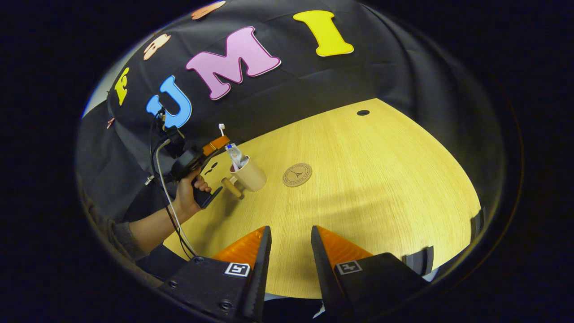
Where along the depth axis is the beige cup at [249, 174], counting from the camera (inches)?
About 15.5 inches.

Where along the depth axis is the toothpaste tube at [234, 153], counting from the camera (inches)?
About 14.4 inches.

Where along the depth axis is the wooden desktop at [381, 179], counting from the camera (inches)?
About 10.0 inches.

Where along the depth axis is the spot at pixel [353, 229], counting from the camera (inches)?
About 8.3 inches.

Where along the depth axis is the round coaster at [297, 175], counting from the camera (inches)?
About 15.5 inches.

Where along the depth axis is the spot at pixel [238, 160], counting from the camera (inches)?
About 14.9 inches.

